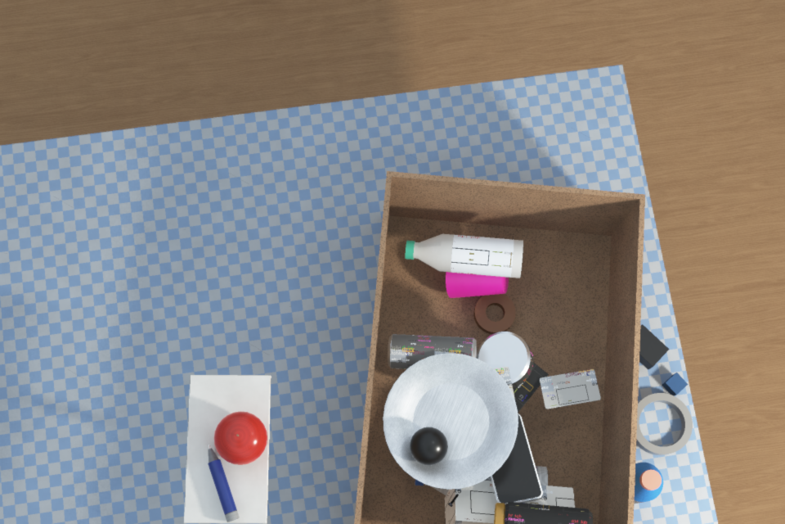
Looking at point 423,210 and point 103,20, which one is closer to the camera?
point 423,210

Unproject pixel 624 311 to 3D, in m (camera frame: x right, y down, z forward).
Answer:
(0.365, 0.078, 1.852)

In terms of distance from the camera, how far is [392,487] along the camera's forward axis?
1.91 metres

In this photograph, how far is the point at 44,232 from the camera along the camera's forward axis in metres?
2.00

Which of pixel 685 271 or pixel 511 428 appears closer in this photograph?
pixel 511 428

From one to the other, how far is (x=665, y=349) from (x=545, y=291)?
220 mm

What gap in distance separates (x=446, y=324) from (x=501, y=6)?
3.759 feet

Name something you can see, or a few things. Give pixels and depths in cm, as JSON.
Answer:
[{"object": "ball", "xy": [428, 445], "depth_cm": 172.2}, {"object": "can", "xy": [508, 355], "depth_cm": 181.8}]

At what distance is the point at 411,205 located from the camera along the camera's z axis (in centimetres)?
195.2

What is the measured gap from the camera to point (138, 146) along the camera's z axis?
2.04m

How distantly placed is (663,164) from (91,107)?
1.35 metres

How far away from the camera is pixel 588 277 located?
200.3 centimetres

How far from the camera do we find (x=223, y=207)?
202.1 cm

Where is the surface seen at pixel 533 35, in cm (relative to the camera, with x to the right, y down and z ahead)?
(34.0, -54.4, 283.2)

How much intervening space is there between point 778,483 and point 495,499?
107.5 cm

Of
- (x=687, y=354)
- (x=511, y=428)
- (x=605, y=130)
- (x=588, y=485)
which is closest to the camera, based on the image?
(x=511, y=428)

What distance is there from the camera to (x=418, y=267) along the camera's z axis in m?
2.00

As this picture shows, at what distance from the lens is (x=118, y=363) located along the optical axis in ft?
6.41
